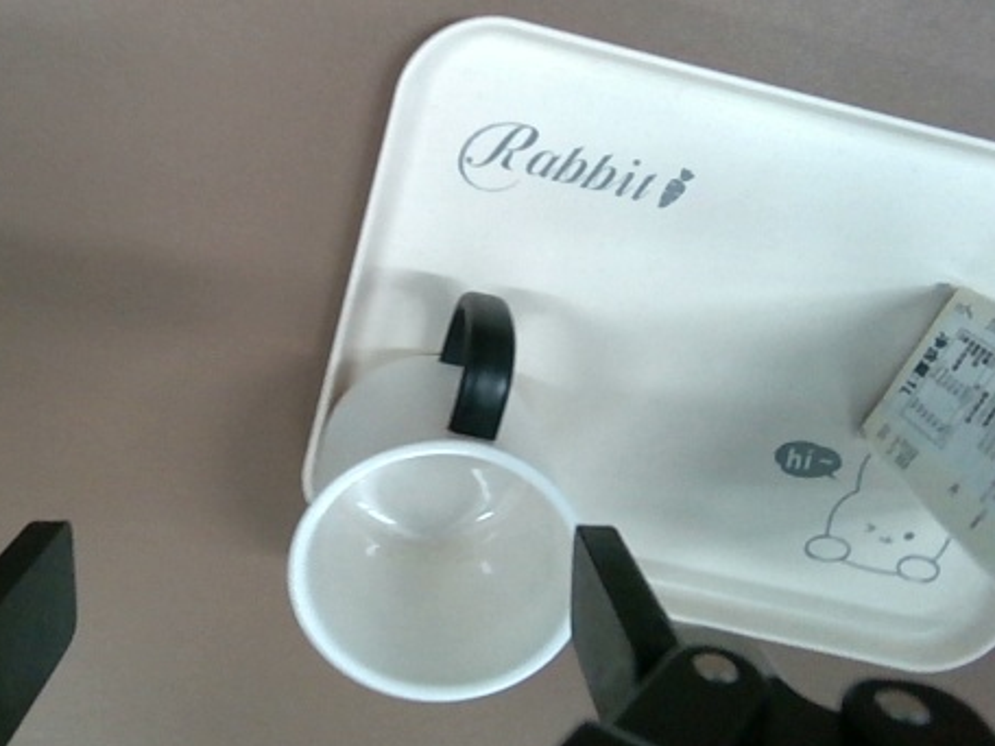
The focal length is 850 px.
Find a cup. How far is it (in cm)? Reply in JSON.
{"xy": [428, 570], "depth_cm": 33.9}
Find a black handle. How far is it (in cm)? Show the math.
Location: (478, 345)
Opposite edges: (468, 435), (485, 296)
Apparent span = √((485 − 468)² + (435 − 296)²) = 140 px
Physical span ≈ 4.7 cm
Distance = focal length × physical span ÷ apparent span = 850 × 4.7 ÷ 140 = 28.5 cm
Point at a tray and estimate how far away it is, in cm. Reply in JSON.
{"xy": [721, 254], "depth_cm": 32.7}
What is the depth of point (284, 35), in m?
0.31
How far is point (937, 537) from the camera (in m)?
0.36
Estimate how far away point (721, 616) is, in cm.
36.3
